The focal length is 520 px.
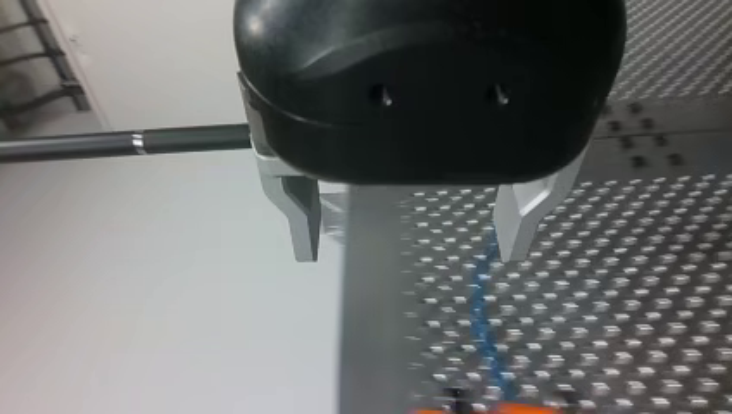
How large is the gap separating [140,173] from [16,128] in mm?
685

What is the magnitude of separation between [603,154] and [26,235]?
65.00 inches

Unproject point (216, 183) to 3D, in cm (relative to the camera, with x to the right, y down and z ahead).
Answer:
(-48.7, -12.4, 164.7)

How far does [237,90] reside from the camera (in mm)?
1771

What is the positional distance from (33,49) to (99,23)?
485mm

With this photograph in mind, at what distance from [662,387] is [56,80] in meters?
2.279

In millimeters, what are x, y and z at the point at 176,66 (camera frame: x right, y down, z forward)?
(-635, -512, 1716)

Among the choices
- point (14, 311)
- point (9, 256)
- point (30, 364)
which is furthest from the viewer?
point (9, 256)

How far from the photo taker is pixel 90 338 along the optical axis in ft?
4.020

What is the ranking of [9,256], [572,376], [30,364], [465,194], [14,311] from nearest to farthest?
[572,376], [465,194], [30,364], [14,311], [9,256]

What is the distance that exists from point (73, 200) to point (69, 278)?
0.371 m

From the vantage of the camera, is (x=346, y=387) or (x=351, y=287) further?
(x=351, y=287)

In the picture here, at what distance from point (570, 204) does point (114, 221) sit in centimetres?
147.0

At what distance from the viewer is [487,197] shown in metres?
0.441

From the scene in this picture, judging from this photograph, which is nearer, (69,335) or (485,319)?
(485,319)

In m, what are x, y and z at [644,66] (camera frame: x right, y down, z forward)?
(0.305, -0.176, 0.589)

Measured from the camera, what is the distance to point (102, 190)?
169.6 cm

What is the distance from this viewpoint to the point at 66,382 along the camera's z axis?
1142mm

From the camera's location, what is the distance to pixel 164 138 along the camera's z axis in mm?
621

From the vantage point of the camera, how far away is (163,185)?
5.499 feet

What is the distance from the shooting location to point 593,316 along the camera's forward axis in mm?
341

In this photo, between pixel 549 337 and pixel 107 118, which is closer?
pixel 549 337

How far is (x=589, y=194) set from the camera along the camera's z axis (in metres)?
0.434
